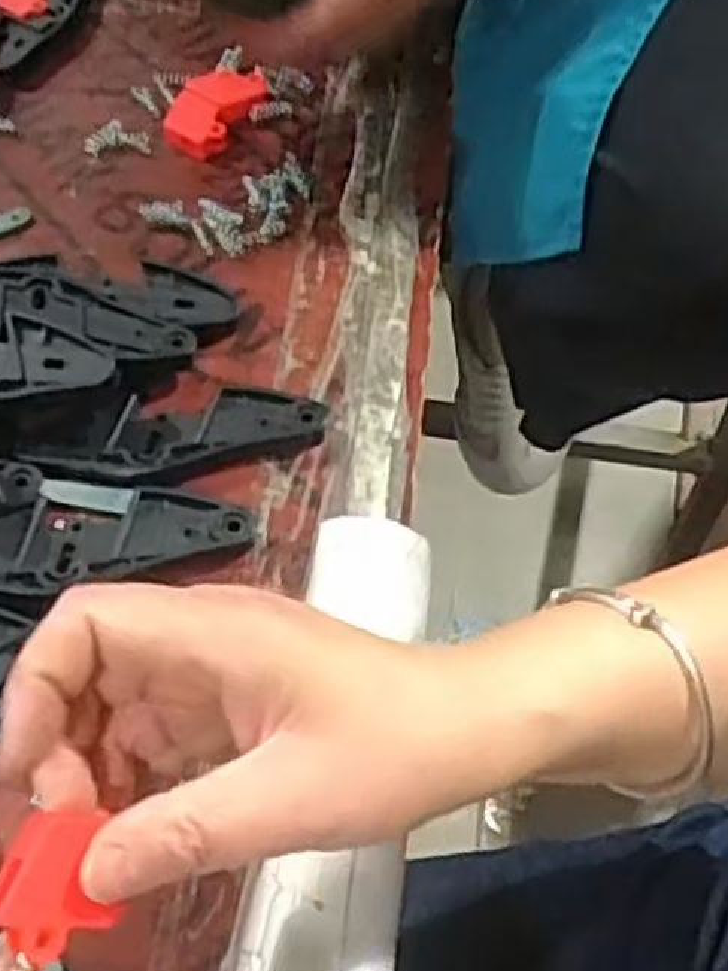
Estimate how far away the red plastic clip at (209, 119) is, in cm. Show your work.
Edges: (255, 69), (185, 154)
Real span ~ 5.8 cm
Span in pixels = sqrt((255 - 185)**2 + (154 - 69)**2) = 110 px
Focal length ~ 1130 px
Depth = focal length * real span / span in pixels = 1130 * 5.8 / 110 = 59.6 cm
